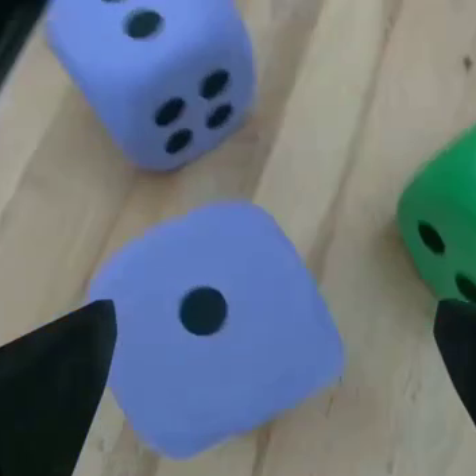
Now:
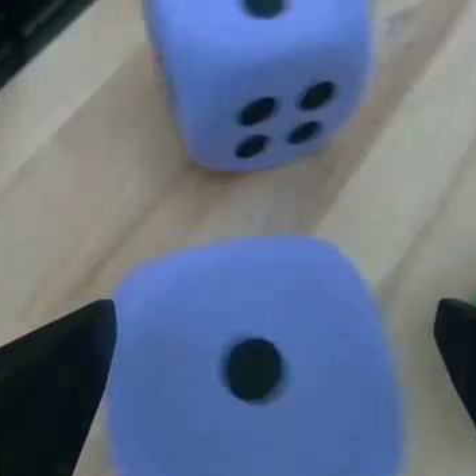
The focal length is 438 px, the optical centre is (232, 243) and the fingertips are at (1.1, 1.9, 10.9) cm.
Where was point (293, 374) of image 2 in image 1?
[233, 307]
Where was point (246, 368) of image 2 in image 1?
[197, 311]
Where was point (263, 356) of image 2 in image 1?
[209, 299]
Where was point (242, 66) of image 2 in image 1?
[142, 82]
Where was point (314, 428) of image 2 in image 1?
[257, 340]
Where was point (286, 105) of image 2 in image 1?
[192, 99]
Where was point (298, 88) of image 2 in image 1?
[196, 82]
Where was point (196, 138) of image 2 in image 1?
[129, 148]
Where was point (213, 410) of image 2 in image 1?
[181, 347]
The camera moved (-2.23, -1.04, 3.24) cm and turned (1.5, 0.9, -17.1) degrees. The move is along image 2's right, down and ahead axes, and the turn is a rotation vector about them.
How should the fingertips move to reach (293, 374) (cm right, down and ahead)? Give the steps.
Same point in image 1: (233, 307)
Lens distortion: small
Without the rotation = (233, 307) rotated by (-1.5, -0.9, 17.1) degrees = (206, 315)
Shift in x = 206 - 293 = -87 px
Pixels from centre = 206 - 232 = -26 px
Depth = (focal length * move right - pixels from centre * move ahead) / shift = (438 * (-2.23) - (-26) * 3.24) / (-87) = (-976.74 - (-84.24)) / (-87) = -892.5 / (-87) = 10.3 cm
Right of the camera = (x - centre x) * depth / focal length = (293 - 232) * 10.3 / 438 = 1.4 cm
Down from the camera = (y - centre y) * depth / focal length = (374 - 243) * 10.3 / 438 = 3.1 cm
Offset = (right, down, depth) - fingertips = (1.4, 3.1, 10.3) - (1.1, 1.9, 10.9) = (0.3, 1.2, -0.6) cm
If I closed now, would that point be between the fingertips? yes
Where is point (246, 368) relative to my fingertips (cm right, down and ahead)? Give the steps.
Same point in image 1: (197, 311)
Lens distortion: small
Without the rotation = (197, 311) rotated by (-1.5, -0.9, 17.1) degrees = (170, 308)
Shift in x = 170 - 246 = -76 px
Pixels from centre = 170 - 232 = -62 px
Depth = (focal length * move right - pixels from centre * move ahead) / shift = (438 * (-2.23) - (-62) * 3.24) / (-76) = (-976.74 - (-200.88)) / (-76) = -775.86 / (-76) = 10.2 cm
Right of the camera = (x - centre x) * depth / focal length = (246 - 232) * 10.2 / 438 = 0.3 cm
Down from the camera = (y - centre y) * depth / focal length = (368 - 243) * 10.2 / 438 = 2.9 cm
Offset = (right, down, depth) - fingertips = (0.3, 2.9, 10.2) - (1.1, 1.9, 10.9) = (-0.8, 1.0, -0.7) cm
If I closed now, would that point be between the fingertips? yes
